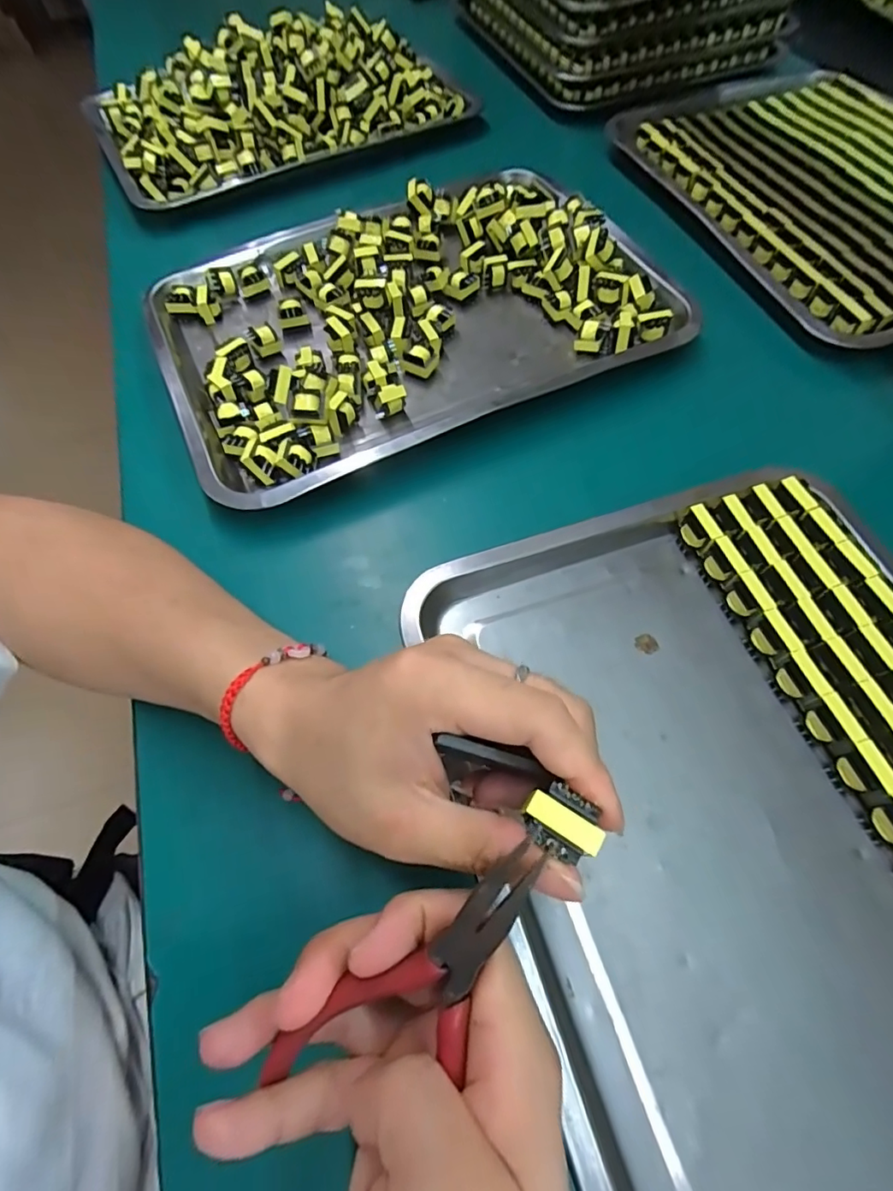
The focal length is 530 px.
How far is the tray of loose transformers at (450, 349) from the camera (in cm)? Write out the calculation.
Endpoints: (174, 412), (626, 233)
Actual size ~ 38.0 cm
Size in pixels = sqrt((626 - 174)**2 + (412 - 233)**2) = 486 px
Distance from the camera = focal length * actual size / size in pixels = 530 * 38.0 / 486 = 41.4 cm
